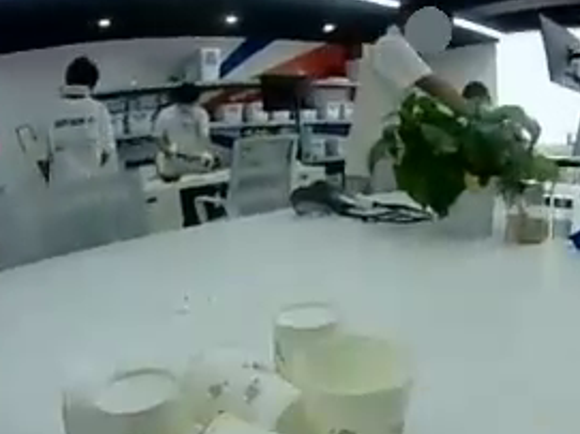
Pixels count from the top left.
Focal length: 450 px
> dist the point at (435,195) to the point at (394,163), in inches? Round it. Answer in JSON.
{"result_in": 5}
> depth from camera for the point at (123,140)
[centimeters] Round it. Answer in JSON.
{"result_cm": 515}
